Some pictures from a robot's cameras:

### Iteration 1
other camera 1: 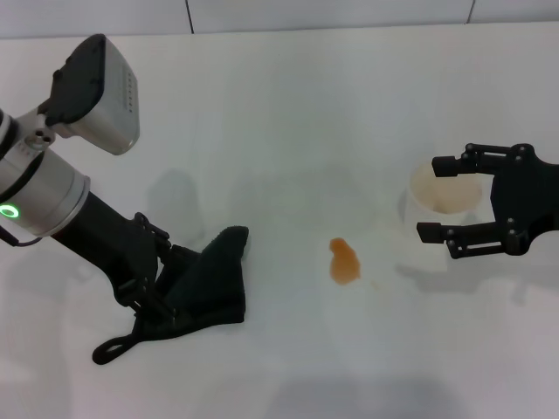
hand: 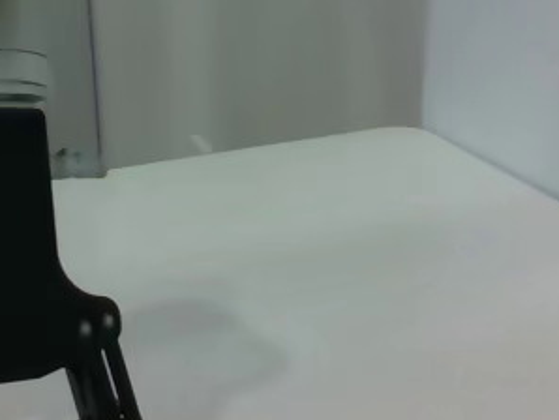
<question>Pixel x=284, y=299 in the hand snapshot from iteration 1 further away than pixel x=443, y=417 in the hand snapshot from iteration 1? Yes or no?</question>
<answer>yes</answer>

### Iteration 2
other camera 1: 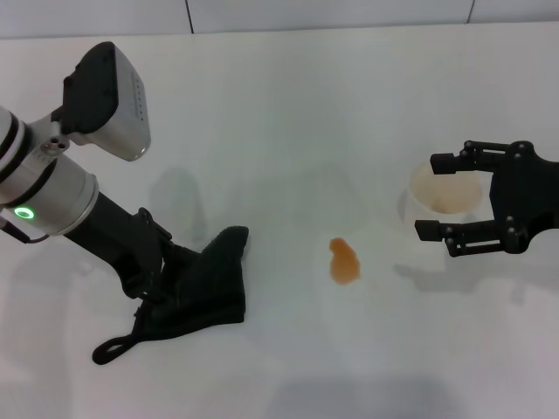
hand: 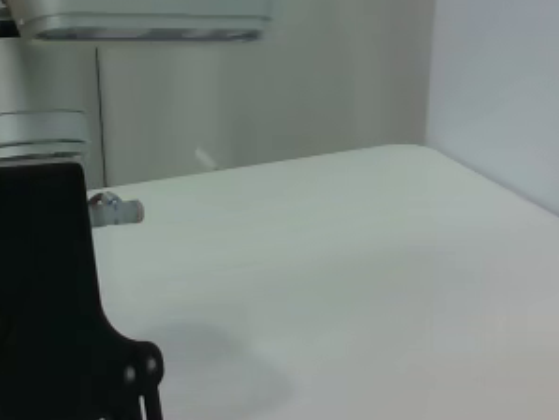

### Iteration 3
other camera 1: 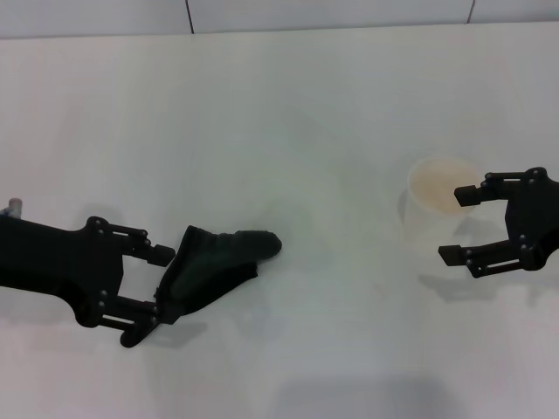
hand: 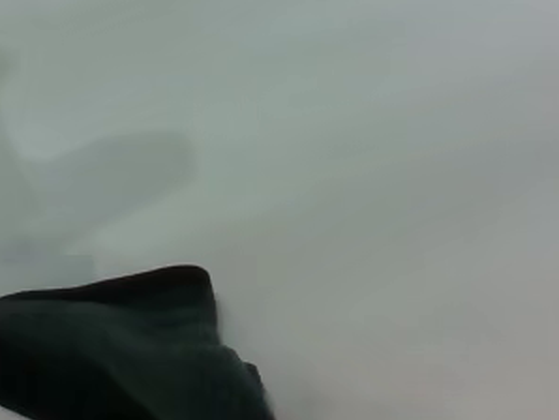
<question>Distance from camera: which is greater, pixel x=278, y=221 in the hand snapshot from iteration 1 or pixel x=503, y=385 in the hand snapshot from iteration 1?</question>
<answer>My answer is pixel x=278, y=221 in the hand snapshot from iteration 1.</answer>
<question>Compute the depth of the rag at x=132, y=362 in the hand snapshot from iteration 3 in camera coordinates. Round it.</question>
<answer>It's about 15 inches away.</answer>
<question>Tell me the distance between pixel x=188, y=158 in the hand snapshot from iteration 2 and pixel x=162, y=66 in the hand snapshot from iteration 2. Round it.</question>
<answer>They're about 6 inches apart.</answer>
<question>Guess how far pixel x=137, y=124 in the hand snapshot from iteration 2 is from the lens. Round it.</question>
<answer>Depth: 78 inches.</answer>
